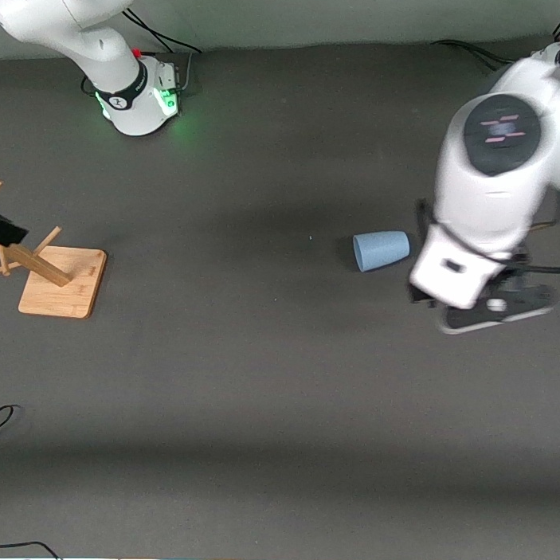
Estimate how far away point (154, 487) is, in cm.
98.3
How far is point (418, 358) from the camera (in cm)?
105.0
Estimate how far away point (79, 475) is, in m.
0.992
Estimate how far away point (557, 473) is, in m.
0.963
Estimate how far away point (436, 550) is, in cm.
92.7
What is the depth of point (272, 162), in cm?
122.3
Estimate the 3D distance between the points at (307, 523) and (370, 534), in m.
0.118
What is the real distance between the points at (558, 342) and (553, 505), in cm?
30.5
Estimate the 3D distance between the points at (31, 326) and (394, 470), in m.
0.814
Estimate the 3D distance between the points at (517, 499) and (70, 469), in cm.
84.4
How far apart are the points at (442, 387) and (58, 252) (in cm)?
88.0
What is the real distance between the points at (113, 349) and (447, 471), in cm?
71.2
